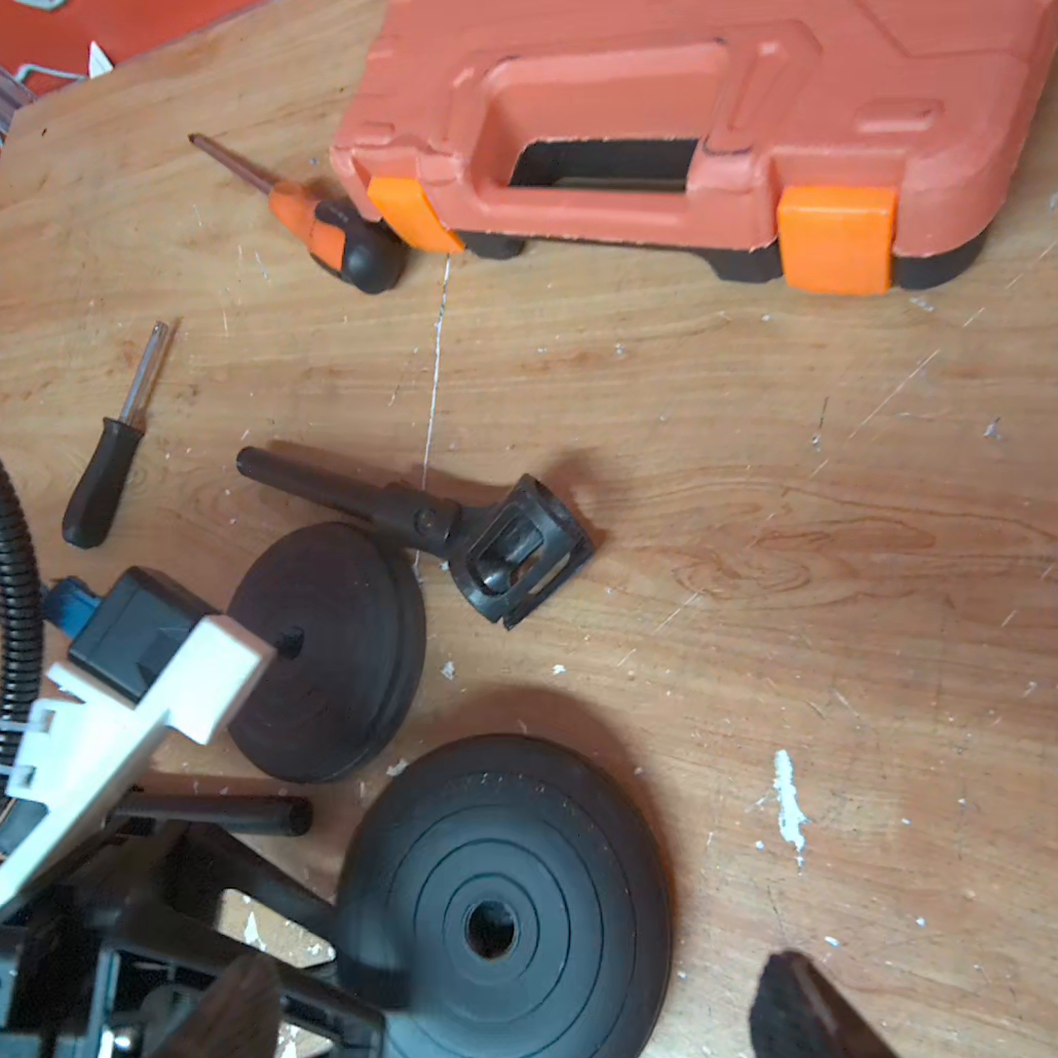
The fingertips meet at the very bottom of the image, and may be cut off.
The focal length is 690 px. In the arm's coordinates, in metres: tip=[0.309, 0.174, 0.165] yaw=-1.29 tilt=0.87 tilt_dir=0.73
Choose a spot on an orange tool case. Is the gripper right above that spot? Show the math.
Orange tool case: pixel (799, 139)
Going straight down, the gripper lands at: (737, 900)
Gap right in the image ≈ 0.047 m
Gap up in the image ≈ 0.205 m
Image right, in the arm's axes = (cos(yaw), sin(yaw)) = (cos(-1.29), sin(-1.29)) = (0.277, -0.961)
Image up, in the arm's axes = (-sin(yaw), cos(yaw)) = (0.961, 0.277)
Move = gap right × image right + gap up × image up = 0.047 × (0.277, -0.961) + 0.205 × (0.961, 0.277) = (0.210, 0.012) m
New position = tip + move = (0.309, 0.174) + (0.210, 0.012) = (0.519, 0.186) m
Length of the move = √(0.210² + 0.012²) = 0.210 m
Lined up (within 0.02 m)? 0.210 ≥ 0.02, so no
